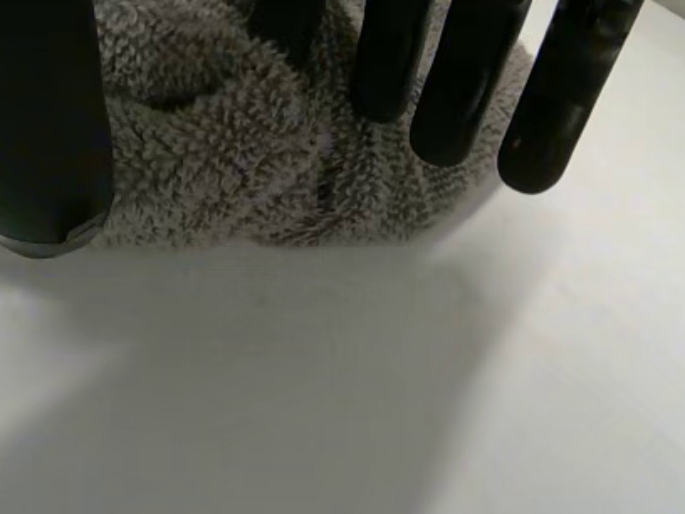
### Report the depth value at the spot at (266,493). In centimetres, please. Leave out the unit.
12.3

### Is the spot at (573,288) further back in the scene than the spot at (235,277)? Answer yes or no.
yes

### Tell me the distance from the camera to the spot at (272,336). In centimetres, please. Leave out the unit.
14.7

### Is the spot at (135,427) more in the foreground than the spot at (670,412)? Answer yes or no.
yes

### What's the length of the vector from the spot at (84,437) to the spot at (266,493)? In centimetres, please. Leave out the unit.
3.4

